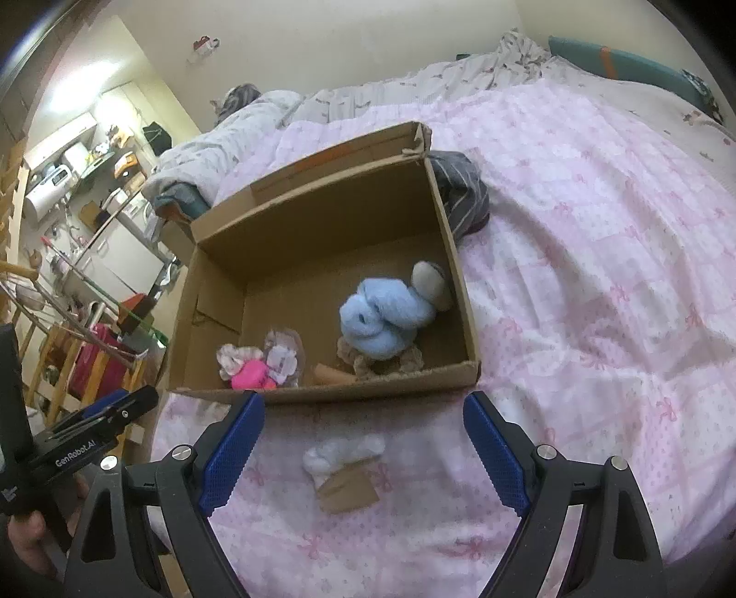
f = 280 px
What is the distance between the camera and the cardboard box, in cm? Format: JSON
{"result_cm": 32.0}
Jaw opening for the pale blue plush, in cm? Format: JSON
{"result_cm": 6.4}
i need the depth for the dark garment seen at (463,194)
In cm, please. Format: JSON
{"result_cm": 27.5}
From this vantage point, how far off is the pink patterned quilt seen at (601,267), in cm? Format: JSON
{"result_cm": 19.9}
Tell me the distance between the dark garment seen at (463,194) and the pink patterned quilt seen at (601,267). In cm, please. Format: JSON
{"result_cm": 16.6}
